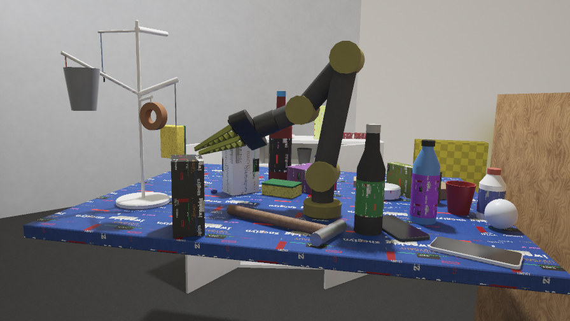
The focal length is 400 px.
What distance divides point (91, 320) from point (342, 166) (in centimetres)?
137.7

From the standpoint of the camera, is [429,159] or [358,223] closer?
[358,223]

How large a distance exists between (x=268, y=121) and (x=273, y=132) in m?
0.034

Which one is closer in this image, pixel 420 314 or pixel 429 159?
pixel 429 159

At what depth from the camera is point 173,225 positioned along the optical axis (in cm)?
80.1

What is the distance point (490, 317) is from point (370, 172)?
92.5 cm

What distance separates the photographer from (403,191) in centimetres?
117.8

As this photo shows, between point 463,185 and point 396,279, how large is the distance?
4.497 ft

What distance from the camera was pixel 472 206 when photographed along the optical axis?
43.06 inches

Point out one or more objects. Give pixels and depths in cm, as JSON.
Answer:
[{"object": "bottle", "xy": [280, 147], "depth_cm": 129.4}, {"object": "ball", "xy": [500, 214], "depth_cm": 87.4}, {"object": "box", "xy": [240, 171], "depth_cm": 115.4}, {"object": "cup", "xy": [82, 87], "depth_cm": 88.7}]

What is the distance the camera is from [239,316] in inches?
72.84

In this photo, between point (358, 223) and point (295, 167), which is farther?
point (295, 167)

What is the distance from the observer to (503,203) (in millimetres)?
882

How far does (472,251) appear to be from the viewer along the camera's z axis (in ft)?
2.444

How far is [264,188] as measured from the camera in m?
1.163

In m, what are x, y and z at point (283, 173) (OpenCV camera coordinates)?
(-0.005, 0.043, 1.309)

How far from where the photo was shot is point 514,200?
1.213 meters

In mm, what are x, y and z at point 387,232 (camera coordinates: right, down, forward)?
(218, 152, 851)
